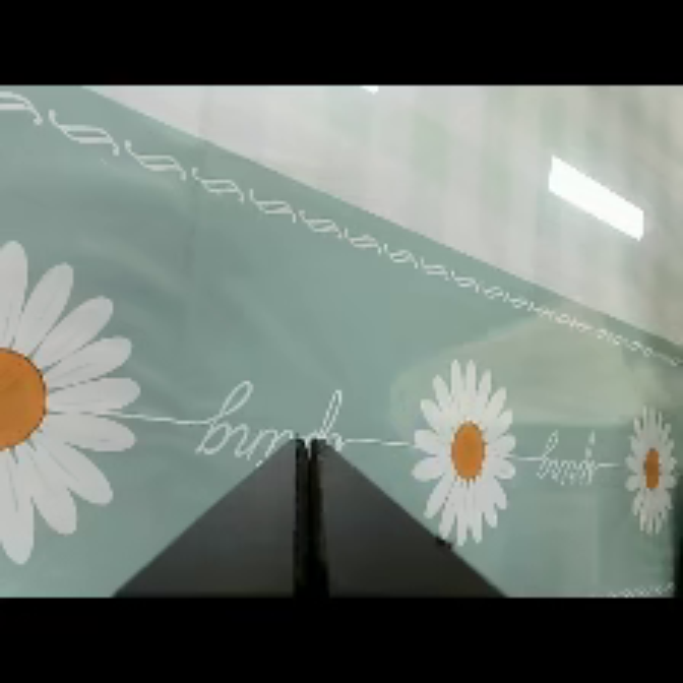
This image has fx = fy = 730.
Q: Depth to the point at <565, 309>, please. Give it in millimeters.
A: The estimated depth of the point at <565, 309> from the camera is 590 millimeters.
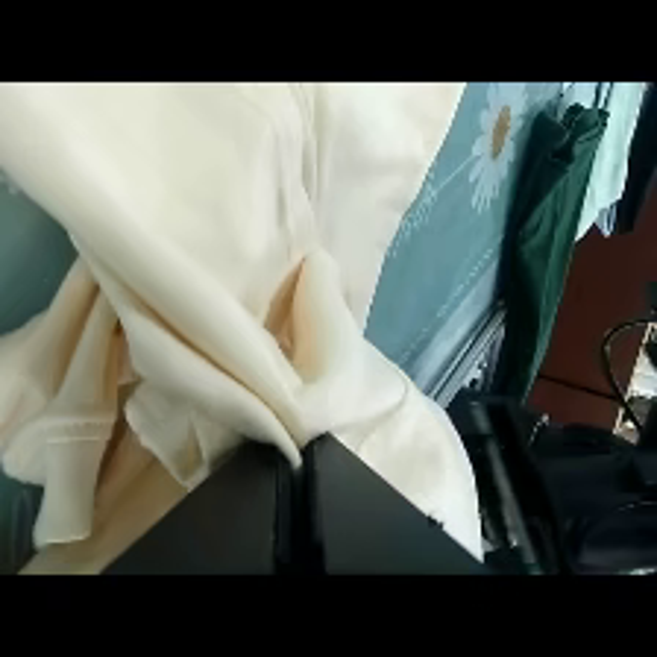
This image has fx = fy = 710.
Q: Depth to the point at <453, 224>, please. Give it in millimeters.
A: The estimated depth of the point at <453, 224> from the camera is 499 millimeters.
